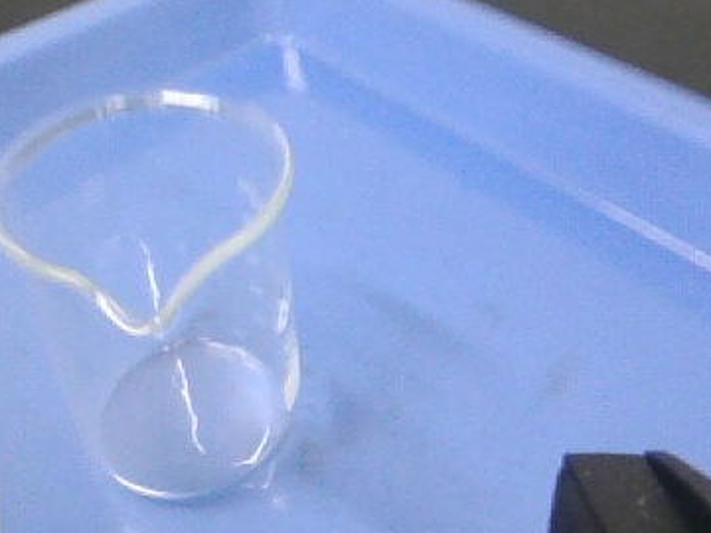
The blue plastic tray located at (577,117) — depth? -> about 275 mm
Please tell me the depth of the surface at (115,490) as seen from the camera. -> about 220 mm
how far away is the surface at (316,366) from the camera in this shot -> about 248 mm
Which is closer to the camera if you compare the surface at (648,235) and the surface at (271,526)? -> the surface at (271,526)
